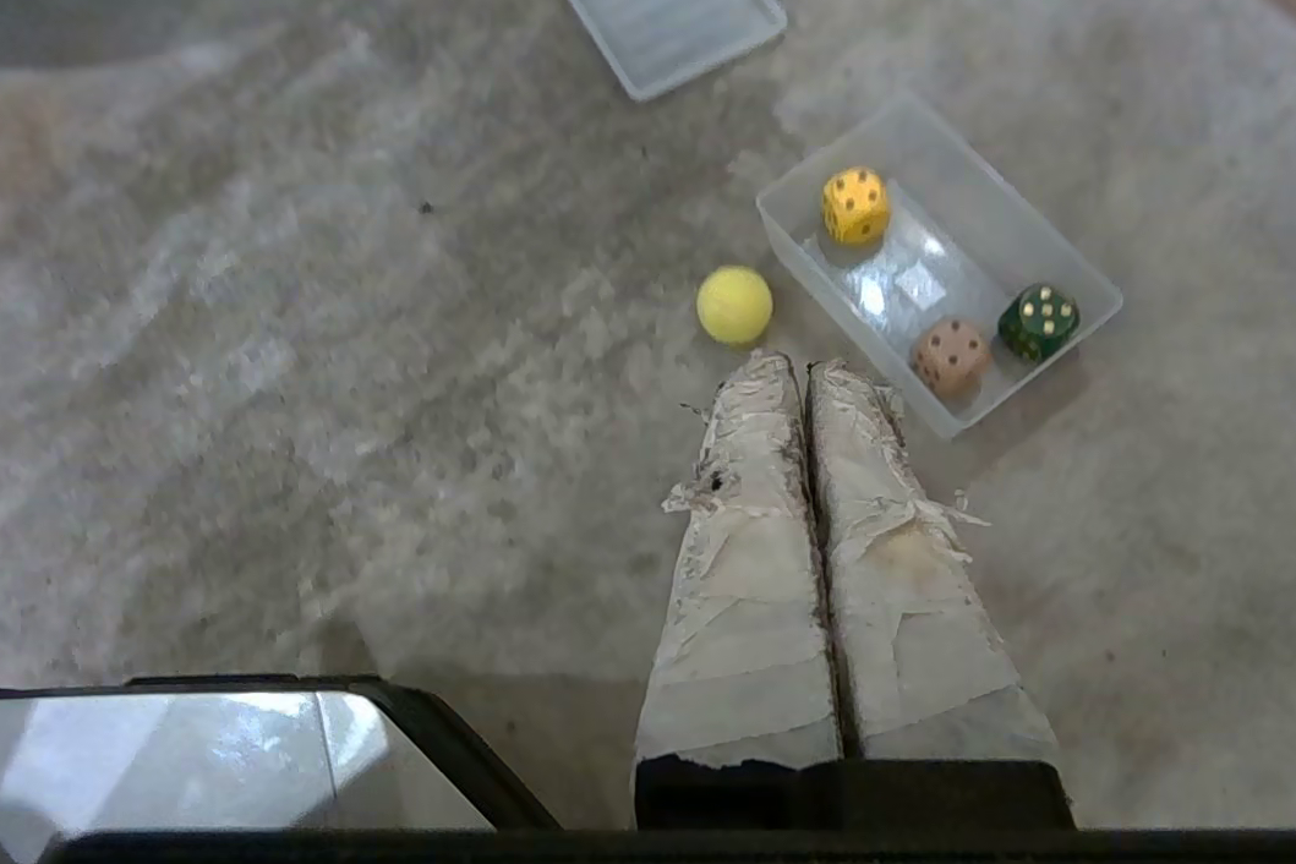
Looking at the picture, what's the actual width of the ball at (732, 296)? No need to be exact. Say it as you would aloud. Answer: Seven centimetres
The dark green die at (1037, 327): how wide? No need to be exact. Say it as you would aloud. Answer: Six centimetres
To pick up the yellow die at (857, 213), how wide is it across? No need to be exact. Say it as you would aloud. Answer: Six centimetres
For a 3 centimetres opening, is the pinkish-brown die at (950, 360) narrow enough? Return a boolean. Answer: False
